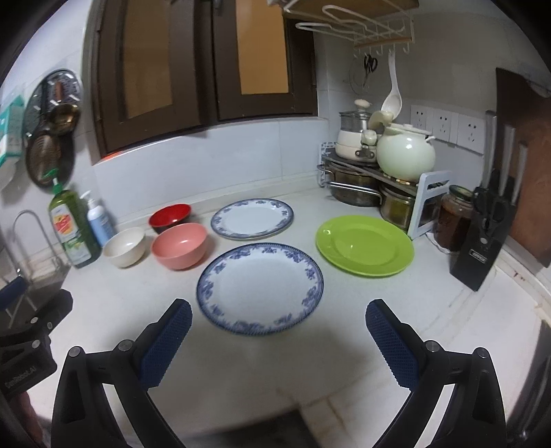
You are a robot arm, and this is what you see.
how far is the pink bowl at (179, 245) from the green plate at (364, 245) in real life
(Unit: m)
It's about 0.408 metres.

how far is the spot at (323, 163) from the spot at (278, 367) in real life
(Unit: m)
It's about 0.604 metres.

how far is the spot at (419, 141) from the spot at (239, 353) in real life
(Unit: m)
It's about 0.509 metres.

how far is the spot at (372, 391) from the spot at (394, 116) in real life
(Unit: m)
It's about 0.569 metres.

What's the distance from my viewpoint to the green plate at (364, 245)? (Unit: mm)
430 millimetres from the camera.

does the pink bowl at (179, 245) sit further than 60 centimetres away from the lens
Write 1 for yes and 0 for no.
0

